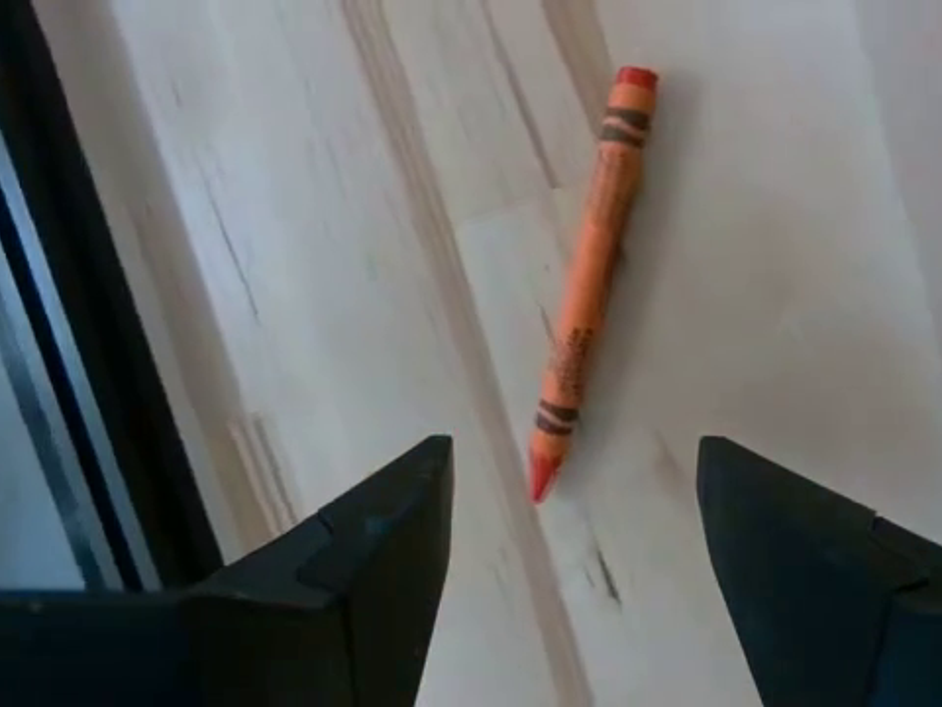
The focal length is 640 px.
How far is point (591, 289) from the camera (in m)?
0.123
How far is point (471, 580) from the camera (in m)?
0.148
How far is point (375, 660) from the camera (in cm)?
6.4
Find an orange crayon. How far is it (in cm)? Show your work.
Pixel: (632, 97)
Opposite edges: (538, 502), (639, 70)
Size in the image = sqrt((639 - 538)^2 + (502 - 70)^2) = 444 px
Actual size ≈ 8.7 cm
Depth = focal length * actual size / size in the image = 640 * 8.7 / 444 = 12.5 cm
